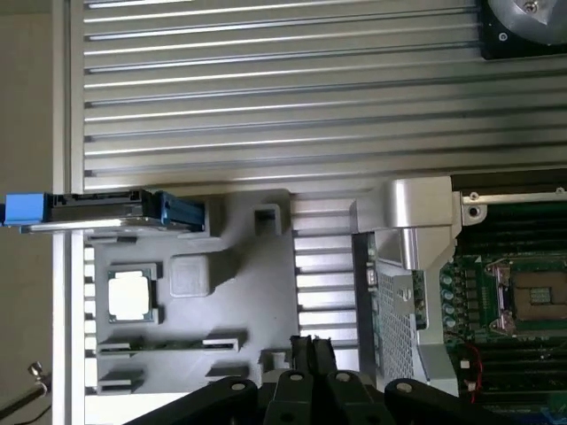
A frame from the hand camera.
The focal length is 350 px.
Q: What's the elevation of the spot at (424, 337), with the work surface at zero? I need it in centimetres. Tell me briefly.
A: The spot at (424, 337) is 15.3 cm above the work surface.
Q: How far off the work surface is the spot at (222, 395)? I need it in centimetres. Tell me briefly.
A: Relative to the work surface, the height of the spot at (222, 395) is 27.9 cm.
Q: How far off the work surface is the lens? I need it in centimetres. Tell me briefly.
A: The lens's height over the work surface is 37.7 cm.
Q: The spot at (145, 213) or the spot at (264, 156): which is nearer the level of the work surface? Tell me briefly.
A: The one that's lower is the spot at (264, 156).
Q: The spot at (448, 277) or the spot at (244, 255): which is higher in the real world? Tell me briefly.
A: Of the spot at (448, 277) and the spot at (244, 255), the spot at (448, 277) is higher.
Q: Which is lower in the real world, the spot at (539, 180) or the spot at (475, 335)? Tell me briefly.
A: The one that's lower is the spot at (475, 335).
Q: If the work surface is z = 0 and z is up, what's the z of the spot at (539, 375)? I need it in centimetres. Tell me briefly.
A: Measured up from the work surface, the spot at (539, 375) is at 2.1 cm.
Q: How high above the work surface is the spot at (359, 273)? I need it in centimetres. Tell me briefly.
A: Measured up from the work surface, the spot at (359, 273) is at 1.9 cm.
